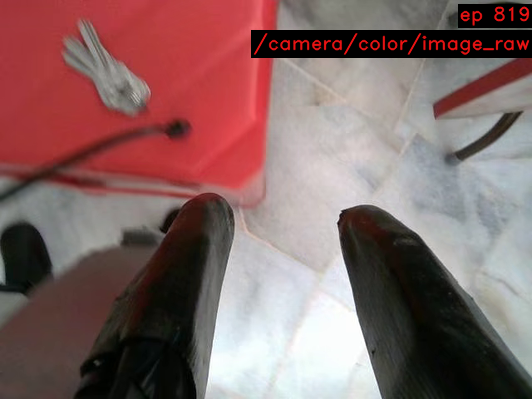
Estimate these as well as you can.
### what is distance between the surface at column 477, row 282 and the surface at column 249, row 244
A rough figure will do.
Approx. 486 millimetres

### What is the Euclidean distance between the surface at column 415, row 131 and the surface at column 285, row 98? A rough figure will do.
Approx. 266 millimetres

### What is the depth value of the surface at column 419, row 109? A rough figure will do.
Approx. 665 millimetres

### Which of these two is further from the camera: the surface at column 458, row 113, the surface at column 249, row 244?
The surface at column 249, row 244

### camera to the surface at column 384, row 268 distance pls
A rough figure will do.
Approx. 68 millimetres

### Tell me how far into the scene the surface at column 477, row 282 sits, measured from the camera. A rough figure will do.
Approx. 694 millimetres

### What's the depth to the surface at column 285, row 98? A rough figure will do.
Approx. 639 millimetres

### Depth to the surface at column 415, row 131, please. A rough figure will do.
Approx. 666 millimetres

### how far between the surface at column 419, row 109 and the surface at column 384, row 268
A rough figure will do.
Approx. 688 millimetres

